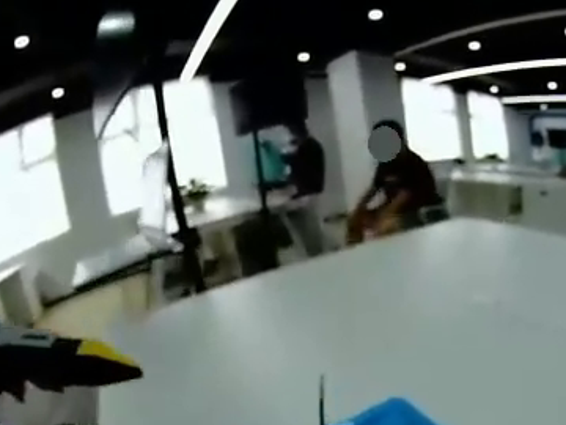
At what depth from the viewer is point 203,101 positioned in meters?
4.202

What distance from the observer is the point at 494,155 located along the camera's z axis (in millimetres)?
5249

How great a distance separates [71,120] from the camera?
354.4 centimetres

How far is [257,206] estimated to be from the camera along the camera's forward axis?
91.86 inches

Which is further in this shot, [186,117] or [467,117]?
[467,117]

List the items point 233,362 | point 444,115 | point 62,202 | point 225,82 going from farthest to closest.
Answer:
1. point 444,115
2. point 225,82
3. point 62,202
4. point 233,362

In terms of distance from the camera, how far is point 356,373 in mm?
353

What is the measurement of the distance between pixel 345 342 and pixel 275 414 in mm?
162

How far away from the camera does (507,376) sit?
0.278m

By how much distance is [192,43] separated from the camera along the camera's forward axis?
340.2cm

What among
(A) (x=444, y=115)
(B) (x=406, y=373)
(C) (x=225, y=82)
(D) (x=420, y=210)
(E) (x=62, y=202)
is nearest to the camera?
(B) (x=406, y=373)

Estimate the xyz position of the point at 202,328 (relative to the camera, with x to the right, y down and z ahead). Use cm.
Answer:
(-14.8, 19.8, 55.4)

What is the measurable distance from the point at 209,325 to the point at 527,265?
2.213 feet

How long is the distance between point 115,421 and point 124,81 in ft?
2.241

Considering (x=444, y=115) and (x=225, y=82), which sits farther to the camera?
(x=444, y=115)

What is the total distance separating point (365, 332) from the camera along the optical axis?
0.445 metres

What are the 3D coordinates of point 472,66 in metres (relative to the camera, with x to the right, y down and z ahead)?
(2.862, -2.533, 4.389)

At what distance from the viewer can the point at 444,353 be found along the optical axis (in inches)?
13.96

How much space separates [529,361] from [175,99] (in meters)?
4.463

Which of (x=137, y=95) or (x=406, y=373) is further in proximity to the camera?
(x=137, y=95)

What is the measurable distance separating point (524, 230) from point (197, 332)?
96.1 cm

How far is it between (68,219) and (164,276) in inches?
99.22

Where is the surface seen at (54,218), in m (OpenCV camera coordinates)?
(-2.881, -0.115, 3.504)
